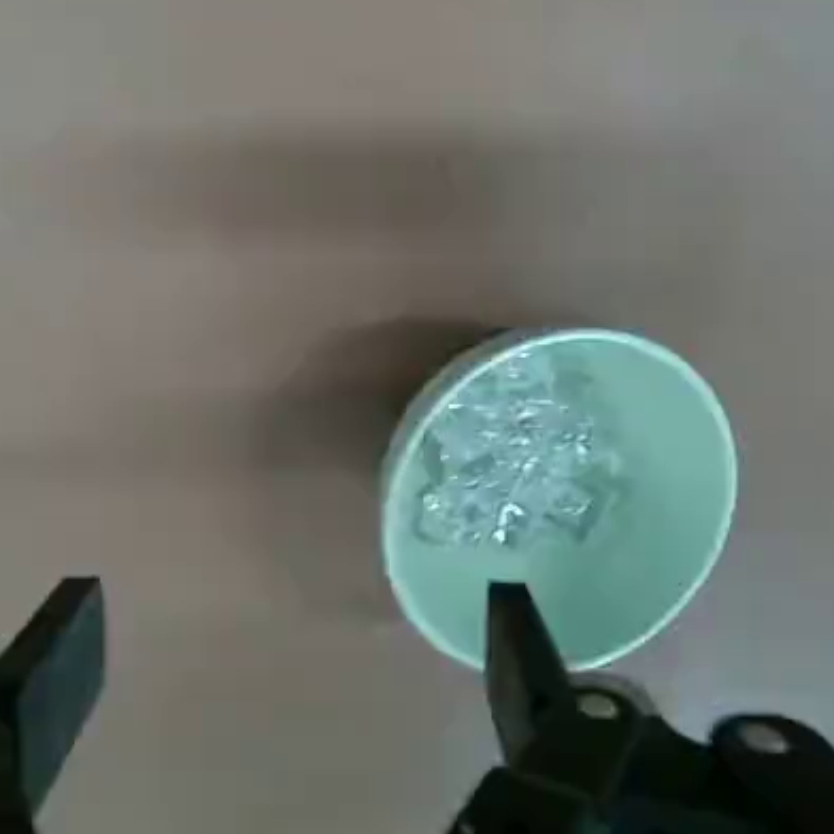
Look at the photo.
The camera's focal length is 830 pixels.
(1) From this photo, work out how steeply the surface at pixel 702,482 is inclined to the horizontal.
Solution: 63 degrees
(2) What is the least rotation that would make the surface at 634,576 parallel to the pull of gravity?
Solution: 23 degrees
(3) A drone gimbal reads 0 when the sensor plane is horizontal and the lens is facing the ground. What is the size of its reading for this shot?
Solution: 24 degrees
